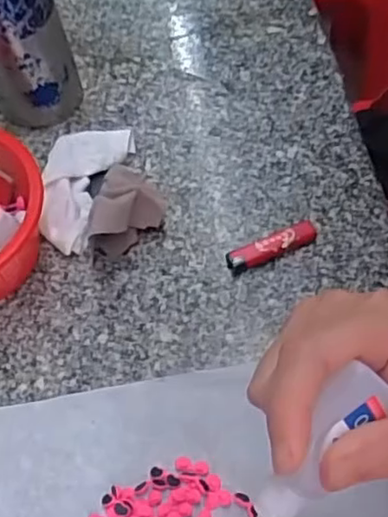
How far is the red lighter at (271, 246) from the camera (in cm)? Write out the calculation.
Endpoints: (227, 267), (316, 228)
Real span ≈ 7.9 cm
Span in pixels = √((316 - 227)² + (267 - 228)²) = 97 px
Focal length ≈ 630 px
Depth = focal length × real span / span in pixels = 630 × 7.9 / 97 = 51.3 cm
